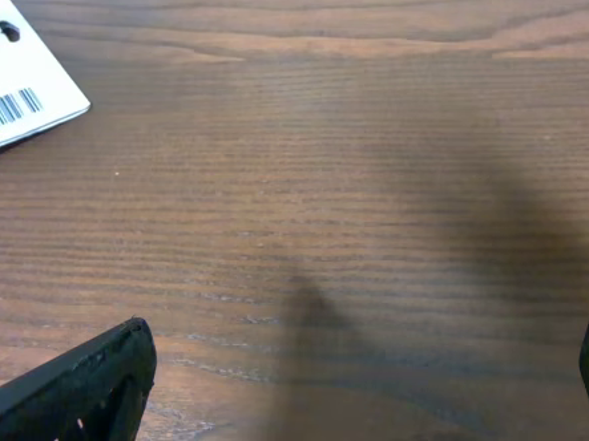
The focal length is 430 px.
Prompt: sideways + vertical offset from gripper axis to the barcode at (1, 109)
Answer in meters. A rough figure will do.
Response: 0.19 meters left / 0.02 meters up

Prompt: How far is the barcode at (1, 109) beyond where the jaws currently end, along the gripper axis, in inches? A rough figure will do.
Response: 6 inches

